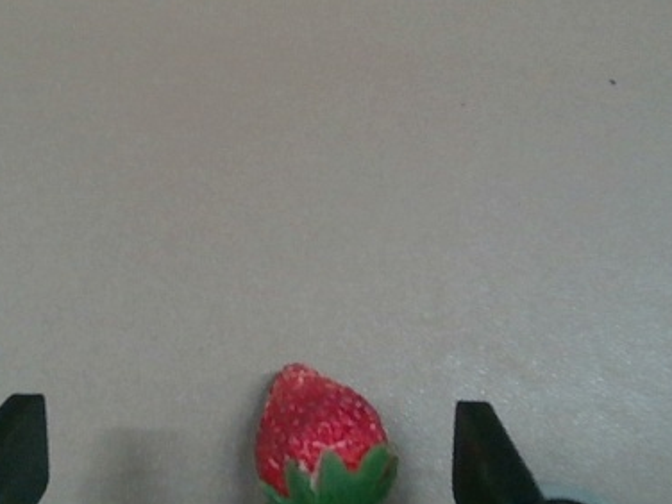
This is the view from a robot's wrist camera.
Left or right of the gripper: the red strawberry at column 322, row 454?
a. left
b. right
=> b
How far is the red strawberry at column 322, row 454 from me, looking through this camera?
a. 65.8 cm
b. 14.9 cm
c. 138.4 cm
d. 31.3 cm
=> b
